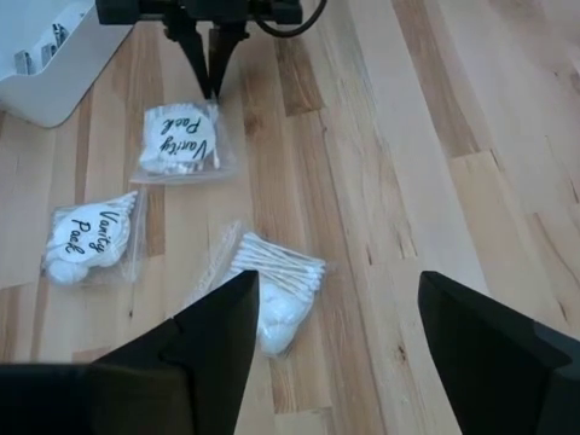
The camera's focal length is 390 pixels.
Query: Given pixel (442, 239) and pixel (317, 62), return the one closer to the camera.
A) pixel (442, 239)
B) pixel (317, 62)
Result: A) pixel (442, 239)
Query: Given pixel (5, 170) and pixel (46, 332), return the one closer to the camera.
A) pixel (5, 170)
B) pixel (46, 332)
Result: B) pixel (46, 332)
Query: Given pixel (208, 392) and pixel (197, 76), return the one closer to the camera.
A) pixel (197, 76)
B) pixel (208, 392)
Result: B) pixel (208, 392)
Query: How far is pixel (5, 170) away from pixel (197, 76)?
A) 25 cm
B) 101 cm
C) 204 cm
D) 51 cm
Result: A) 25 cm
Query: the depth at pixel (308, 196)?
A) 20 cm
B) 6 cm
C) 35 cm
D) 11 cm
Result: C) 35 cm
